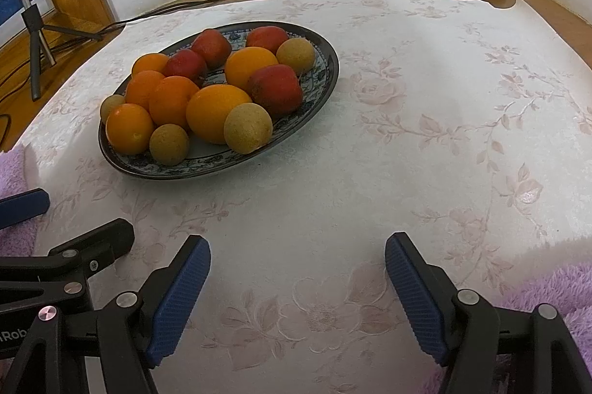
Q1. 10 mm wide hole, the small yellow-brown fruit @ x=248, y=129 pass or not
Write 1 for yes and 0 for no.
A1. 0

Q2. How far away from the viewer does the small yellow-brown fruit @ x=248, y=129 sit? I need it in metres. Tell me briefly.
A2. The camera is separated from the small yellow-brown fruit @ x=248, y=129 by 0.136 m.

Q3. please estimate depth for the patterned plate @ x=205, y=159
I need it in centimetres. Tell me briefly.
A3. From where the picture was taken, the patterned plate @ x=205, y=159 is about 16.2 cm away.

